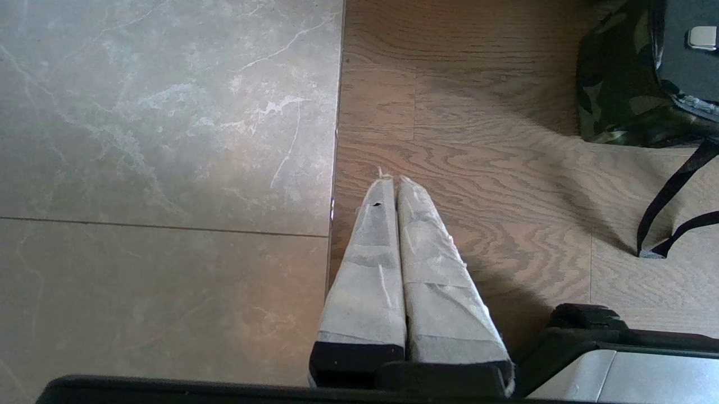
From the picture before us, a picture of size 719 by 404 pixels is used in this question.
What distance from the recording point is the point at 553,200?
61.8 centimetres

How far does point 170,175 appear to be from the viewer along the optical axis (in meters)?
0.59

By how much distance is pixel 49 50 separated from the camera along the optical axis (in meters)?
0.60

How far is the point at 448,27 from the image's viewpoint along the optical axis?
2.079ft

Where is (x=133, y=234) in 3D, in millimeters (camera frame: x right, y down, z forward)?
(-360, 43, 577)

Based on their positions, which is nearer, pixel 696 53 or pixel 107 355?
pixel 696 53

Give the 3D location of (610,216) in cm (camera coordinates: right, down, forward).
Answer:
(42.6, 1.6, 61.7)

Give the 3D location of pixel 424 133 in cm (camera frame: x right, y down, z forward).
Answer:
(10.9, -12.5, 62.2)

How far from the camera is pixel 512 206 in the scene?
61.7 cm

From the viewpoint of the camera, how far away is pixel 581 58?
61.6cm

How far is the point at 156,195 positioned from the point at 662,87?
733mm

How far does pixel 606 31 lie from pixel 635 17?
57 mm

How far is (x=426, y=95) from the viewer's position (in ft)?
2.05

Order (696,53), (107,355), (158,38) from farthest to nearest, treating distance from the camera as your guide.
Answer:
1. (158,38)
2. (107,355)
3. (696,53)

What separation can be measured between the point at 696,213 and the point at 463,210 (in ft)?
1.31

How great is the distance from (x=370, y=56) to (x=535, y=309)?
1.678ft

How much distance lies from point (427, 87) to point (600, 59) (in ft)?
0.88

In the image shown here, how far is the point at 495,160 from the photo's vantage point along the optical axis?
0.62 m

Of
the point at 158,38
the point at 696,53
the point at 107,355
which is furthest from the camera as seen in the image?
the point at 158,38

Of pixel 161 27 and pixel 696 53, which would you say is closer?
pixel 696 53

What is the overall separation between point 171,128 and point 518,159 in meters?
0.58

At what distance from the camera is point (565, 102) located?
627 millimetres
